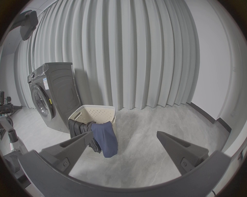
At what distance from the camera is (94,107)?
638mm

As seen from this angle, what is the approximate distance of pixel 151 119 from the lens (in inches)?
35.47

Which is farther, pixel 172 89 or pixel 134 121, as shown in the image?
pixel 172 89

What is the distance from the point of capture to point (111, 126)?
395 millimetres

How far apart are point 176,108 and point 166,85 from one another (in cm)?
53.3

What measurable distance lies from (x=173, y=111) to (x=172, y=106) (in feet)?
0.63

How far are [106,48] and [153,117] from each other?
3.892 feet

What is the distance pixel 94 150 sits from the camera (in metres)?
0.40

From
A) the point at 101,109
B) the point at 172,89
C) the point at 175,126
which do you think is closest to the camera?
the point at 101,109

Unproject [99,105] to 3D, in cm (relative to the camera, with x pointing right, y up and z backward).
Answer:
(-24.0, -7.0, -62.8)

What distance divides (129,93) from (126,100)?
140 millimetres

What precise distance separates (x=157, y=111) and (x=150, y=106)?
181 millimetres

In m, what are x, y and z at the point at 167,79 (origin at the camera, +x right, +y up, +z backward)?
(0.713, 0.311, -0.958)

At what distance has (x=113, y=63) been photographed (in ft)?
2.75

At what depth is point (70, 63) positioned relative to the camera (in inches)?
24.86

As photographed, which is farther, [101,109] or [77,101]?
[77,101]

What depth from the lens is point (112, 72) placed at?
0.91 m

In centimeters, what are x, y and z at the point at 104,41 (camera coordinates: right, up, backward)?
(-25.0, 74.6, -70.6)

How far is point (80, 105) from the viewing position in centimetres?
89.1

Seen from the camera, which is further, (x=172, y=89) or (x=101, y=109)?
(x=172, y=89)

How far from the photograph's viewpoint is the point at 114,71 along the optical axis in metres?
0.88

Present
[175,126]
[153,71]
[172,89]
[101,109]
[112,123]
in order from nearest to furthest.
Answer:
1. [112,123]
2. [101,109]
3. [175,126]
4. [153,71]
5. [172,89]

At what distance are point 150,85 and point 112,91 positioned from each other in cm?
62.6
